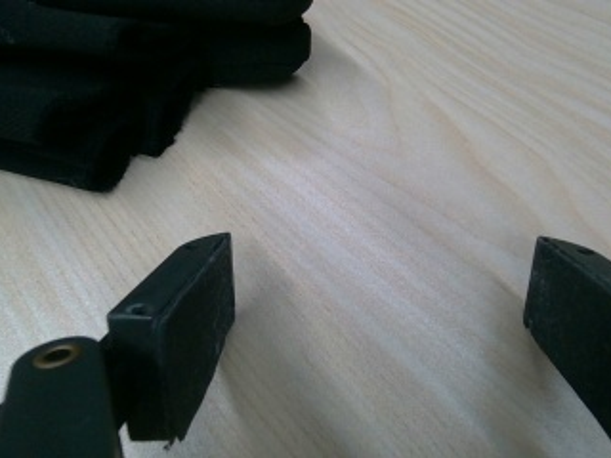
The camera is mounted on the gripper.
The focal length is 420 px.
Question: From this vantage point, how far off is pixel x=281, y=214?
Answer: It's about 12.3 centimeters away.

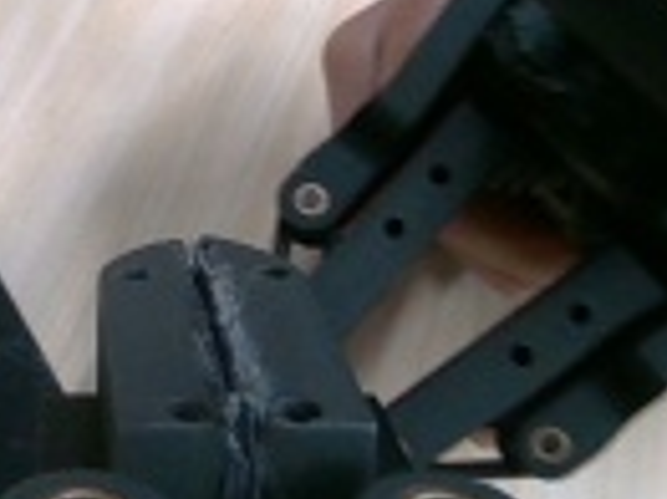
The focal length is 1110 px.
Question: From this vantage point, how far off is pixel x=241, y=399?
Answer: It's about 8.4 centimeters away.

